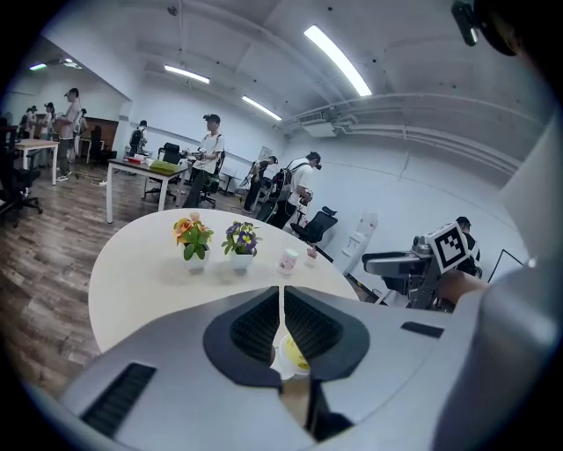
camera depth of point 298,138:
14.8 feet
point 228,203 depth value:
12.2 feet
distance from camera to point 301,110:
10.5 feet
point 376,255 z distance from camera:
0.8 feet
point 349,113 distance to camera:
7.4 feet
